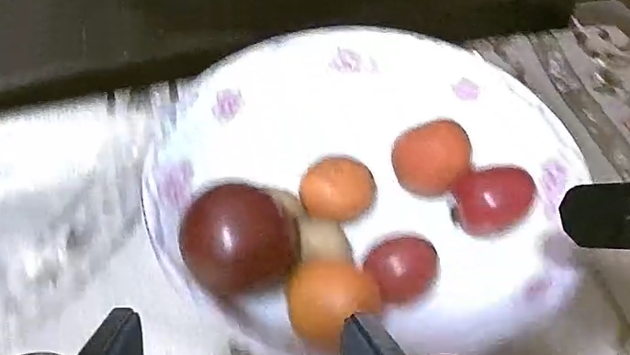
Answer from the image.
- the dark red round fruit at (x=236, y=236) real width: 4.0cm
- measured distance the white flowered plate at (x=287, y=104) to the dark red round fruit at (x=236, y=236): 10.8cm
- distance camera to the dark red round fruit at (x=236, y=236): 22.2cm
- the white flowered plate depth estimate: 31.5cm
